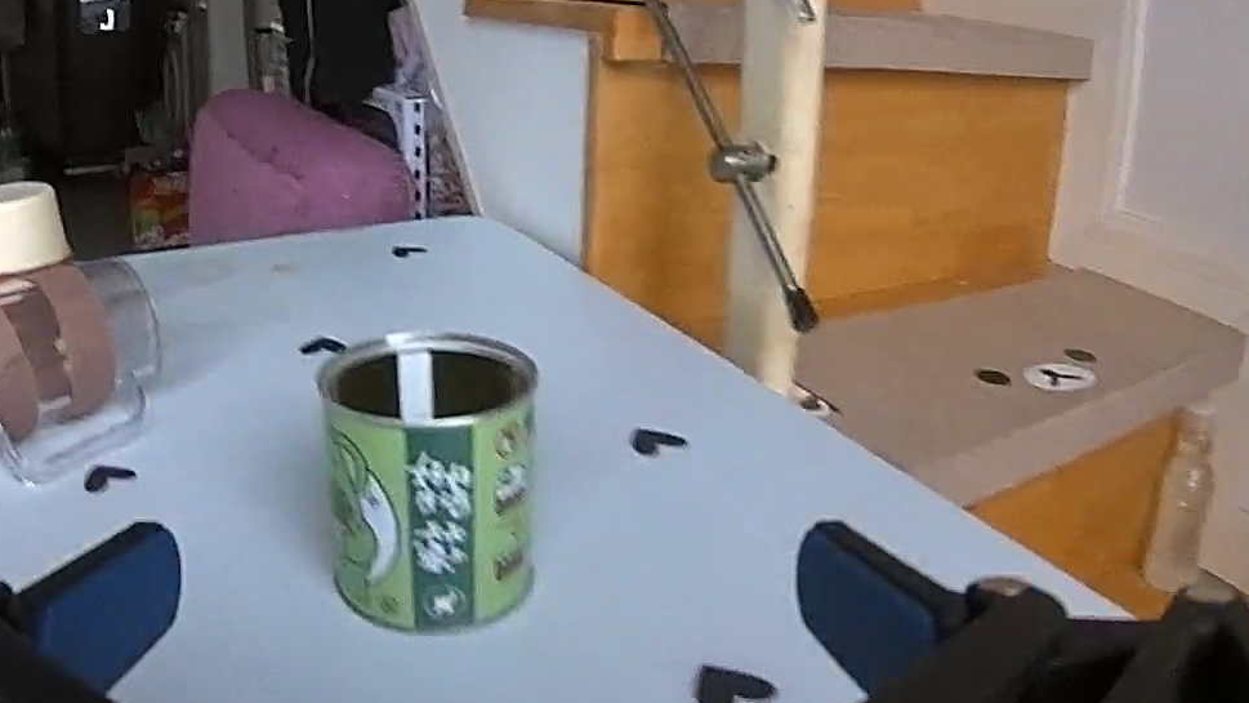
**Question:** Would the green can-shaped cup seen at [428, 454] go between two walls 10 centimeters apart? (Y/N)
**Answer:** Y

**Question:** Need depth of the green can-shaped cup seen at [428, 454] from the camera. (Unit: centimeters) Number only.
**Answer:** 29.2

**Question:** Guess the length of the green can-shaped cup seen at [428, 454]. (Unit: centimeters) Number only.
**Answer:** 10.6

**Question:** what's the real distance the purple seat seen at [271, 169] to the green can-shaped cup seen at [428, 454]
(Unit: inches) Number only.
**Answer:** 32.4

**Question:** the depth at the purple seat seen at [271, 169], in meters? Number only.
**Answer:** 1.057

